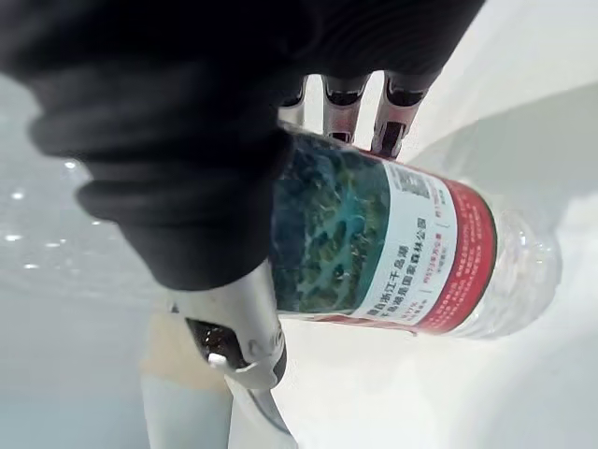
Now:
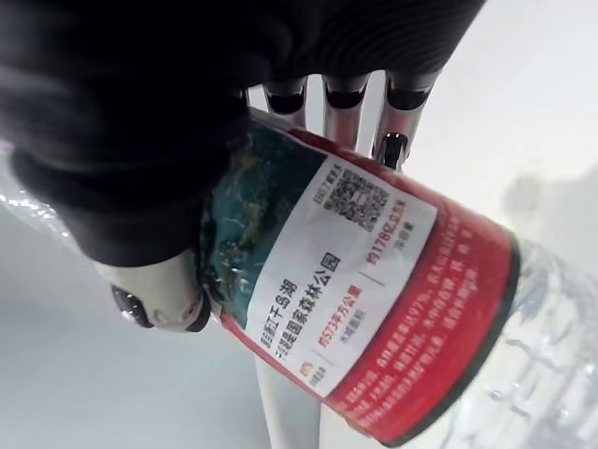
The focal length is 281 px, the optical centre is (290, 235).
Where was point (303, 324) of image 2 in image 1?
moved
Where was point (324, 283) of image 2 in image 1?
moved
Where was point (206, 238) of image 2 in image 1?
moved
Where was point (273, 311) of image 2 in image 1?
moved
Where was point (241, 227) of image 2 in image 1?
moved
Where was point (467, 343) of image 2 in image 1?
moved
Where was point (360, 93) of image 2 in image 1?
on the gripper
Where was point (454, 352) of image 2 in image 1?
moved
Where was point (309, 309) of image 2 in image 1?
moved
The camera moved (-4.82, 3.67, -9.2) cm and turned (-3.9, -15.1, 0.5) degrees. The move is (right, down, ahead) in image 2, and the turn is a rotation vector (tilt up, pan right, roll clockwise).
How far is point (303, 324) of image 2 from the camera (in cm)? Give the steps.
Same point in image 1: it moved, so can't triangulate
Depth ≈ 7.4 cm
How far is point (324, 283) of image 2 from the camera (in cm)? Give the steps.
Same point in image 1: it moved, so can't triangulate
Depth ≈ 7.1 cm
